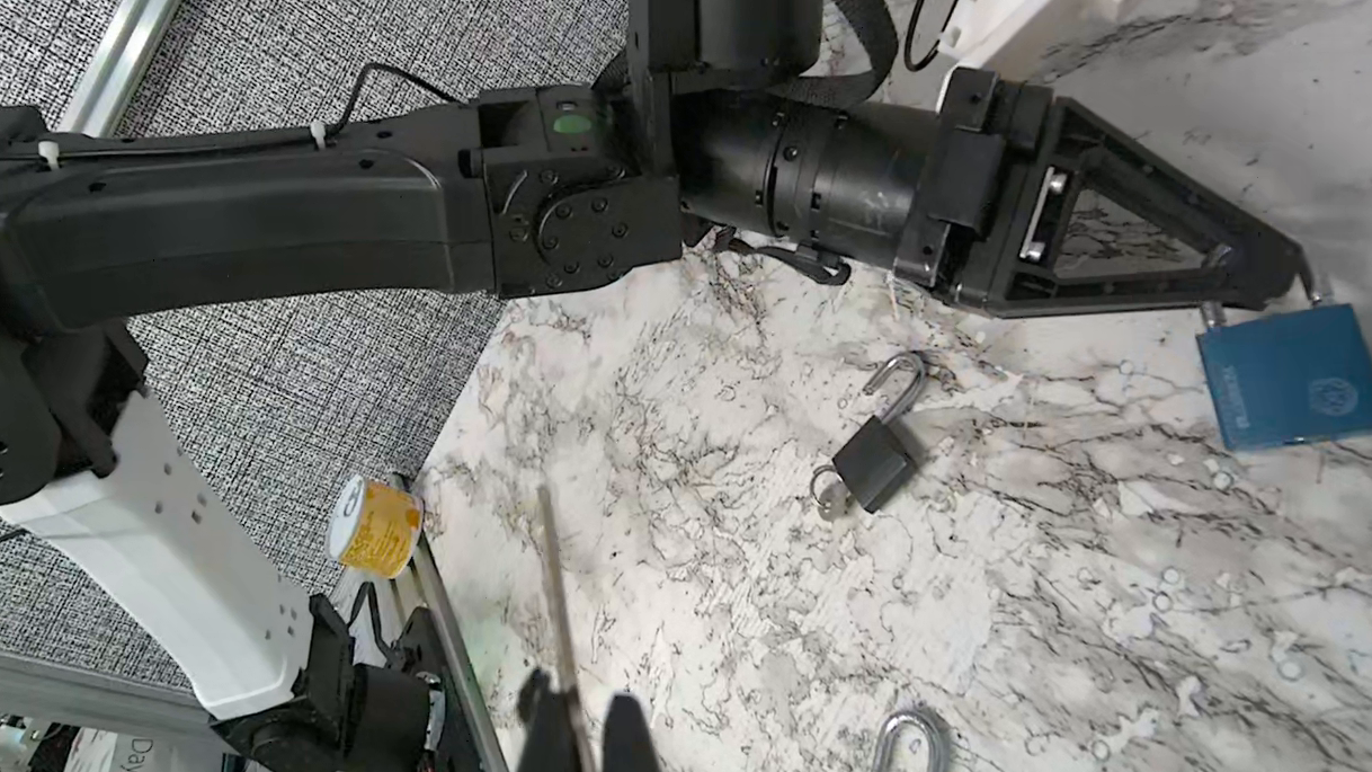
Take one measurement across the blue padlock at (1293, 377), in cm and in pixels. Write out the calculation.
Actual size ≈ 3.7 cm
Edges: (1280, 313), (1308, 443)
Size in pixels = √((1308 − 1280)² + (443 − 313)²) = 133 px
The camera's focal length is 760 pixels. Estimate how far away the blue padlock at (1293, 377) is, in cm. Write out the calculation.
Distance = focal length × actual size / size in pixels = 760 × 3.7 / 133 = 21.1 cm
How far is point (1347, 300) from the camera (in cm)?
23.0
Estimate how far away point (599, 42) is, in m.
0.811
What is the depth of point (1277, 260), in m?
0.225
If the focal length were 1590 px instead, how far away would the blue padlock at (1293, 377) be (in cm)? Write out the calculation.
Distance = focal length × actual size / size in pixels = 1590 × 3.7 / 133 = 44.2 cm
